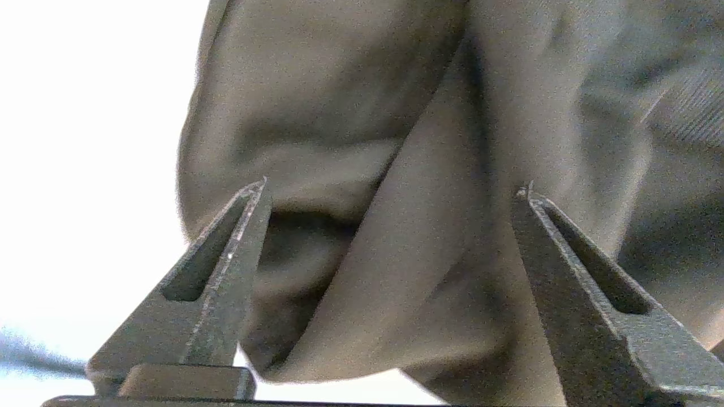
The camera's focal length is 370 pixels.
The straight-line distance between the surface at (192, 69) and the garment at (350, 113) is 7.4 centimeters.
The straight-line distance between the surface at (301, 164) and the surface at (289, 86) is 3.7 centimeters.
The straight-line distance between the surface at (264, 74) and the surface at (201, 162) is 5.0 centimeters.
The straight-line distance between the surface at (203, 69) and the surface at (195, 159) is 4.0 centimeters.
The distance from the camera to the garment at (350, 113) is 18.4 centimeters.
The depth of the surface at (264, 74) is 16.5 centimeters.
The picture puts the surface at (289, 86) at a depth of 17.1 centimeters.
